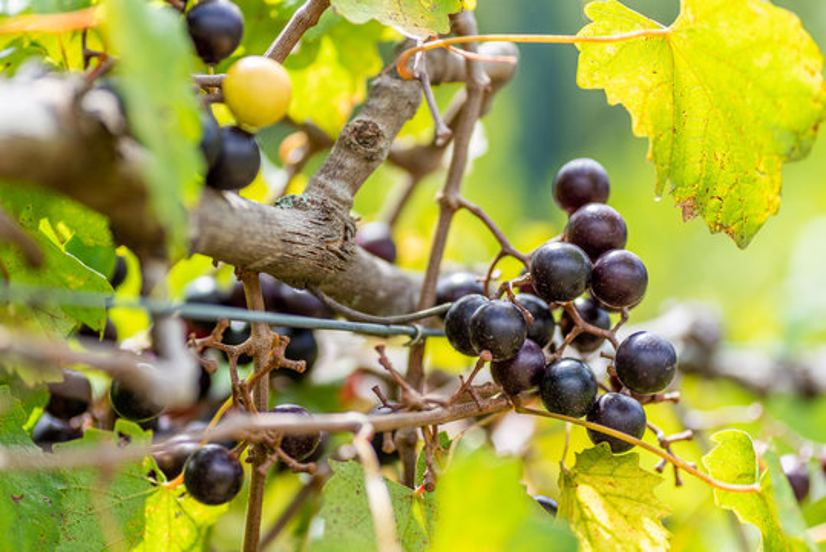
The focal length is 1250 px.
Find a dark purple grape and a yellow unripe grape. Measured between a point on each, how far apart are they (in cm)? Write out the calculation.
Dark purple grape: at (645, 362), depth ≈ 42.4 cm
Yellow unripe grape: at (256, 91), depth ≈ 38.3 cm
Difference in the image plane ≈ 15.4 cm
Depth difference = 42.4 − 38.3 = 4.1 cm
Distance = √(difference in the image plane² + depth difference²) = √(15.4² + 4.1²) = 15.9 cm
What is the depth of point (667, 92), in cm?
46.2
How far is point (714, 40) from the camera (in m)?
0.44
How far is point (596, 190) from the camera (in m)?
0.49
